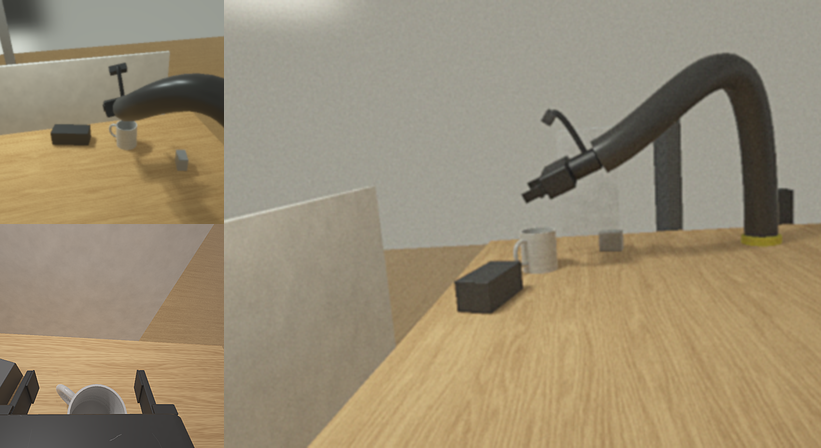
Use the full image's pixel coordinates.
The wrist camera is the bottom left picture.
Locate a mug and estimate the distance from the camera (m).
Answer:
(92, 400), 0.295 m

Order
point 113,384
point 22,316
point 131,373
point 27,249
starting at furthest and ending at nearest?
point 22,316 → point 27,249 → point 131,373 → point 113,384

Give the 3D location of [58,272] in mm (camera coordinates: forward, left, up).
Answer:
(603, 207, 242)

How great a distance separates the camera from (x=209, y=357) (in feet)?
1.416

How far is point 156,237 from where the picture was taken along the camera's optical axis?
1.775 feet

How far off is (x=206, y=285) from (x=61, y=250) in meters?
2.362

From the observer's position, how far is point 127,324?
0.901 meters

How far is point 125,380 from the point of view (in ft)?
1.122

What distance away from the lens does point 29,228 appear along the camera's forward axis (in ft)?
1.552

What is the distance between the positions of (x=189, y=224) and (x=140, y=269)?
19.3 cm

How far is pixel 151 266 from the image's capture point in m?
0.627

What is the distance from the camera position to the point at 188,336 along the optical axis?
169.4 centimetres

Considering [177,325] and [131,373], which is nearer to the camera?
[131,373]

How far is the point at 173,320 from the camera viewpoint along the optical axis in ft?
5.877

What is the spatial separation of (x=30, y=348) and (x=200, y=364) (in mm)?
398

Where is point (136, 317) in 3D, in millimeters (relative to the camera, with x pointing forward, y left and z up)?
(862, -127, 97)

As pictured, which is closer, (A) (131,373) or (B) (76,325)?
(A) (131,373)

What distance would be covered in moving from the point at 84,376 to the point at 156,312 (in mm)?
622
